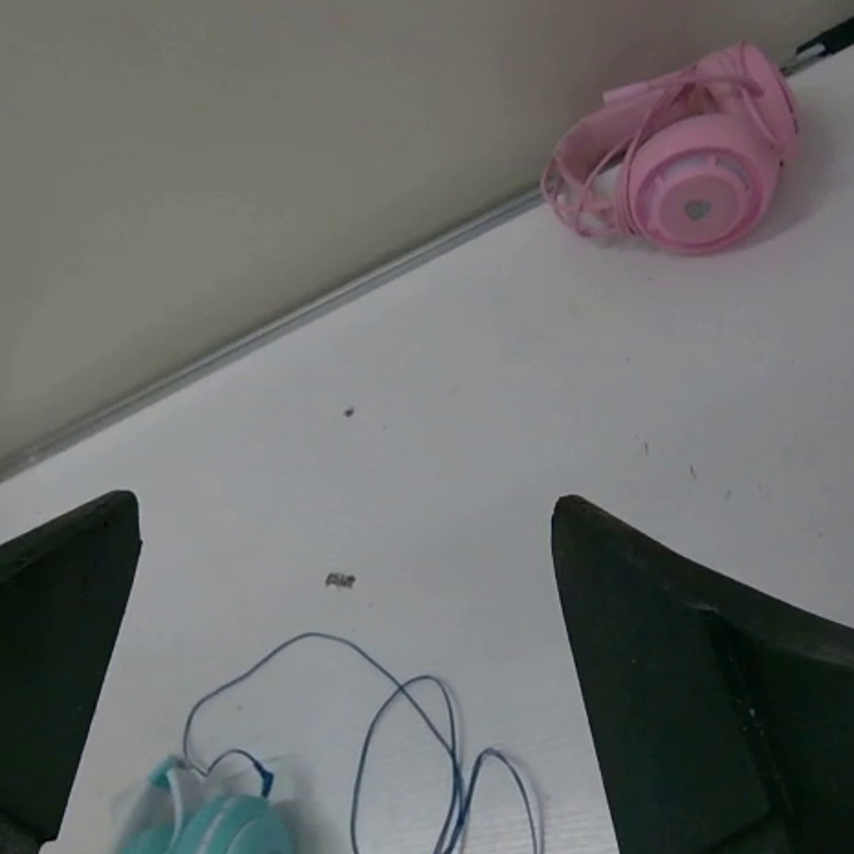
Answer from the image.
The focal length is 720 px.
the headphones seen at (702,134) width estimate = 19.1 cm.
